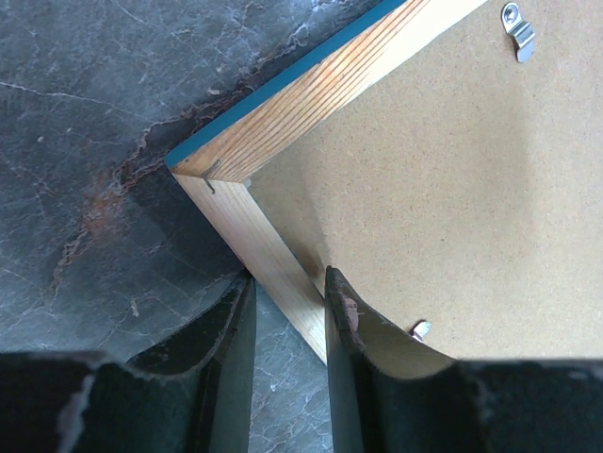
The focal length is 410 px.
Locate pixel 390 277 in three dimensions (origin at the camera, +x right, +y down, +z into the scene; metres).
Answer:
(0.036, 0.021, 0.167)

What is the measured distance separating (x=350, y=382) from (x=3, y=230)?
11.0 centimetres

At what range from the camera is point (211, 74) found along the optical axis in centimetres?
12.6

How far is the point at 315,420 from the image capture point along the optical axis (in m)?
0.195

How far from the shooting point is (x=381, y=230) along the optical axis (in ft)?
0.518

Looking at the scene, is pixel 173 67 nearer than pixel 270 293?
Yes

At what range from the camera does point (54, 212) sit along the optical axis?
12.2 cm

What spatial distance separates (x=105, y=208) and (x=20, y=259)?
0.096ft

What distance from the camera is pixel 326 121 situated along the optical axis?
0.444ft

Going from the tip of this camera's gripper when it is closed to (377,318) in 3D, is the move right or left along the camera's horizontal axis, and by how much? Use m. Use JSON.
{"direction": "right", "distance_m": 0.022}

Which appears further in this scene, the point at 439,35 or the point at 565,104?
the point at 565,104

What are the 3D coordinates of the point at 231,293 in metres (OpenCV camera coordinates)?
(-0.020, 0.019, 0.114)

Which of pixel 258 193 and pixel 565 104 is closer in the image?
pixel 258 193

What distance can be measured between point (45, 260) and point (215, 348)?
81 millimetres

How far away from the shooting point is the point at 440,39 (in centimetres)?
14.0

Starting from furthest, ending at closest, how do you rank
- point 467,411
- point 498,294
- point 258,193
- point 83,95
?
1. point 498,294
2. point 258,193
3. point 83,95
4. point 467,411

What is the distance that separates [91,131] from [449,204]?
0.133m

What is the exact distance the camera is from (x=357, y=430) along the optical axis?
6.5cm

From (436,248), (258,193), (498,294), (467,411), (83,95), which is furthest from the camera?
(498,294)

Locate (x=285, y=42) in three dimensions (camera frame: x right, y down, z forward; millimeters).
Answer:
(-5, -59, 131)

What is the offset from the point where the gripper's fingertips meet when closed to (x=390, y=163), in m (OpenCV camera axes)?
(0.037, -0.042, 0.000)

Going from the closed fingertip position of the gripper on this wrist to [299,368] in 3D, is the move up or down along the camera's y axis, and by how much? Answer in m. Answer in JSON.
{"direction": "down", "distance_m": 0.044}

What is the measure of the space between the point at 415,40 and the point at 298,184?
0.193 ft

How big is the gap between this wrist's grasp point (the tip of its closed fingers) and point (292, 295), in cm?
0.7

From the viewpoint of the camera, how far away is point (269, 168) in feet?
0.441

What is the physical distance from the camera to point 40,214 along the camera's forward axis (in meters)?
0.120

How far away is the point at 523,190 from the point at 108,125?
167mm
